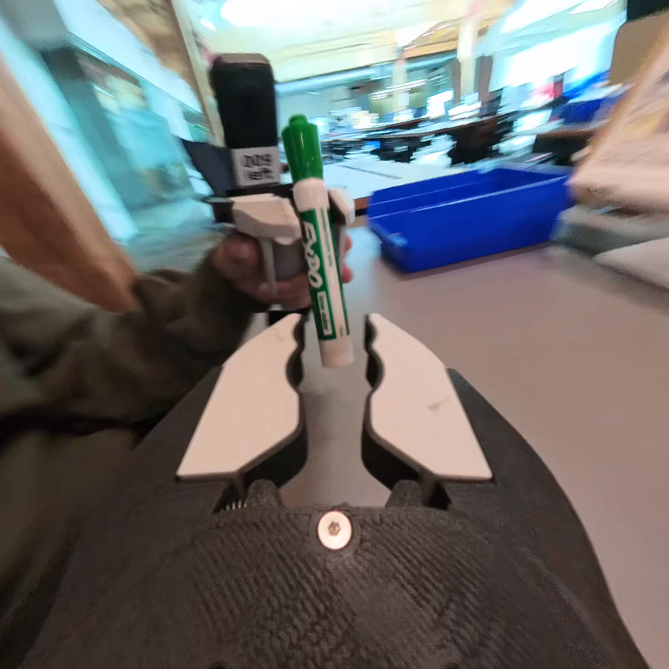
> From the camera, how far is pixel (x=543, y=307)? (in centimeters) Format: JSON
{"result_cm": 34.9}
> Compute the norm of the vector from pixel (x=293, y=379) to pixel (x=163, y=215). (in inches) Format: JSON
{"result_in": 241.5}
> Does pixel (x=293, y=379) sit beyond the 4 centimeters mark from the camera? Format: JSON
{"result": true}
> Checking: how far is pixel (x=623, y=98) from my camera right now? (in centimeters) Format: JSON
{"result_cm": 34.7}
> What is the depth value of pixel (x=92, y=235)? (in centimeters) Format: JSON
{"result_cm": 72.3}
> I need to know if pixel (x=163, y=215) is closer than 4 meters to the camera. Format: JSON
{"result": false}
